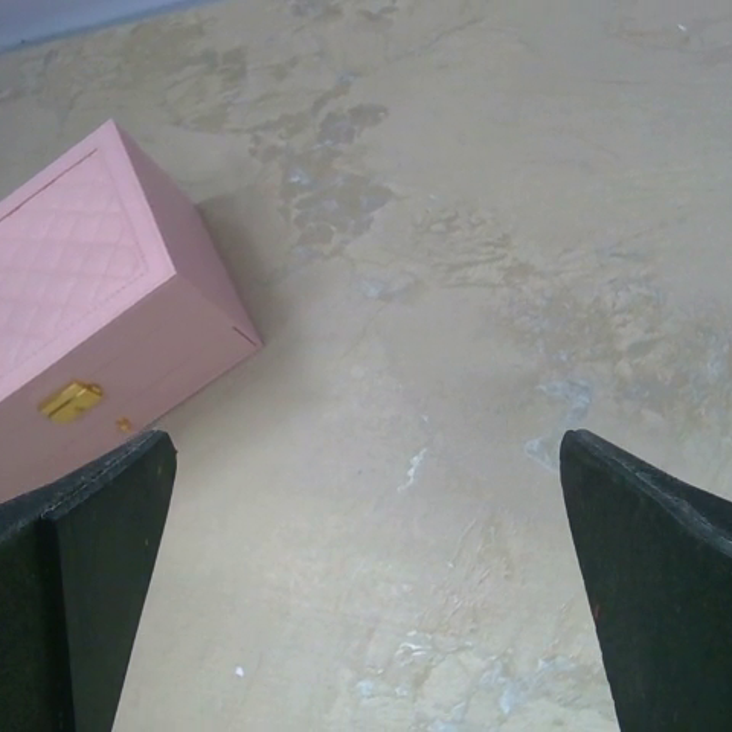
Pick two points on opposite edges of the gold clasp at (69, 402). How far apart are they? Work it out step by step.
True size ~ 3.9 cm
Edges: (49, 417), (96, 384)
Size in pixels = sqrt((96 - 49)**2 + (417 - 384)**2) = 57 px
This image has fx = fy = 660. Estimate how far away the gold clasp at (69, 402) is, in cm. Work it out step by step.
Distance = focal length * true size / size in pixels = 660 * 3.9 / 57 = 45.2 cm
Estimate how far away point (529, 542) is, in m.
0.36
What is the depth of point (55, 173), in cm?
47.5
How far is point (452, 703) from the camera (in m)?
0.35
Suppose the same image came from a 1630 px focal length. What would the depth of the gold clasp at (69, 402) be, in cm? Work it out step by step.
Distance = focal length * true size / size in pixels = 1630 * 3.9 / 57 = 111.5 cm
